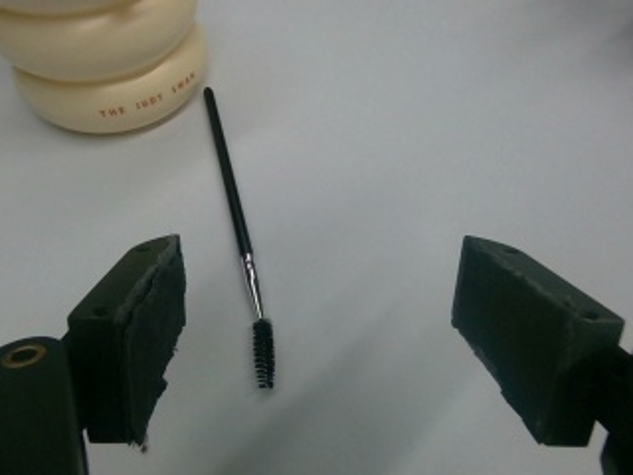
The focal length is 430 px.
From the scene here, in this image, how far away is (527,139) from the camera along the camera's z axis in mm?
237

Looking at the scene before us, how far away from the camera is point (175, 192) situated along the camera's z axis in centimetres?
20.4

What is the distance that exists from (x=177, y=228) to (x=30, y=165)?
0.293ft

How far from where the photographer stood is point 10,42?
0.170 meters

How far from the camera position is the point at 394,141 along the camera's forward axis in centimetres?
23.1

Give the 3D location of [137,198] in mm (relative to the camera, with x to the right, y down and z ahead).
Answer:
(-86, -19, 201)

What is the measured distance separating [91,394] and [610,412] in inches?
3.24

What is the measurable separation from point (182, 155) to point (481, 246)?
167 mm

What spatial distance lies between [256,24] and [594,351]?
0.276 m

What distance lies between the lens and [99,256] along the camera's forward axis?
0.602 ft

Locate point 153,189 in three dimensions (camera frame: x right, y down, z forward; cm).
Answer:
(-8.0, -2.4, 20.5)

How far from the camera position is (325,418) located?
0.156m

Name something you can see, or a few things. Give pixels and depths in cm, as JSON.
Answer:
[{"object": "little black brush", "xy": [242, 238], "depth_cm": 19.0}, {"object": "cream holder", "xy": [95, 68], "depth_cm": 18.0}]

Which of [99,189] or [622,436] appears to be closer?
[622,436]

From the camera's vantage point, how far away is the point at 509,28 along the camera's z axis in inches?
11.48

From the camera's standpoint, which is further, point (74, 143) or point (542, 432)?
point (74, 143)

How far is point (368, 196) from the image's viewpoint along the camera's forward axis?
8.29 inches

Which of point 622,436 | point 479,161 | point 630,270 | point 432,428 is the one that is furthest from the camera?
point 479,161
